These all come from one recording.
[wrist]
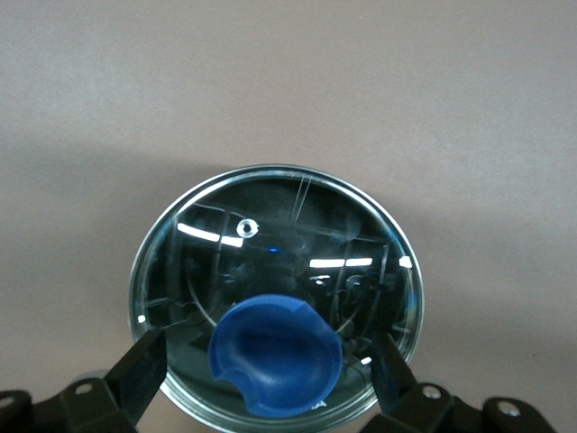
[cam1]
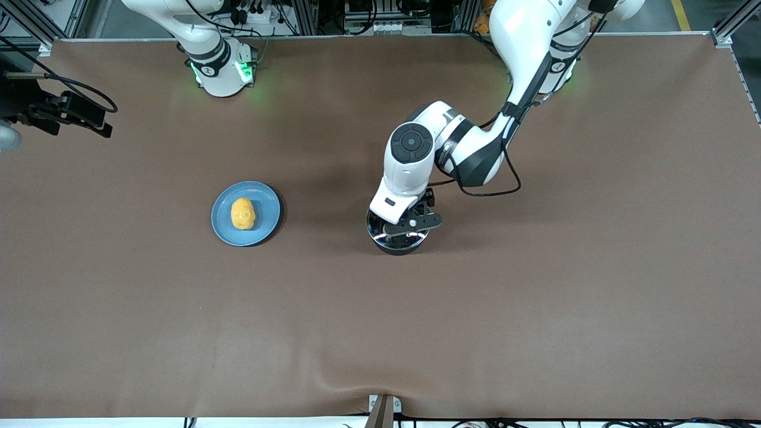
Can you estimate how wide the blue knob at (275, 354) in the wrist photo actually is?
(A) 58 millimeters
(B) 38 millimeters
(A) 58 millimeters
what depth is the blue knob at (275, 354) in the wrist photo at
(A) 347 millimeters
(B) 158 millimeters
(B) 158 millimeters
